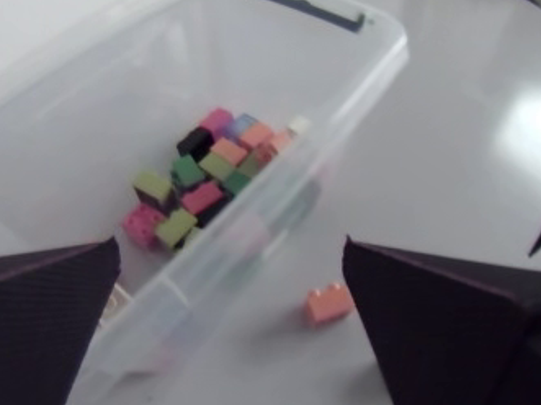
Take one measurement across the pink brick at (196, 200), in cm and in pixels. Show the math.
Physical size ≈ 3.3 cm
Opposite edges: (185, 208), (218, 186)
Size in the image = sqrt((218 - 185)^2 + (208 - 186)^2) = 40 px
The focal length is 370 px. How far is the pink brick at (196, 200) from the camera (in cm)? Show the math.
Depth = focal length * physical size / size in the image = 370 * 3.3 / 40 = 30.5 cm
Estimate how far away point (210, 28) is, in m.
0.317
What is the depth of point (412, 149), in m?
0.370
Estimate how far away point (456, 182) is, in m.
0.339
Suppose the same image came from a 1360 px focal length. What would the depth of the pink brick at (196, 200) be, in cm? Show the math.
Depth = focal length * physical size / size in the image = 1360 * 3.3 / 40 = 112.2 cm
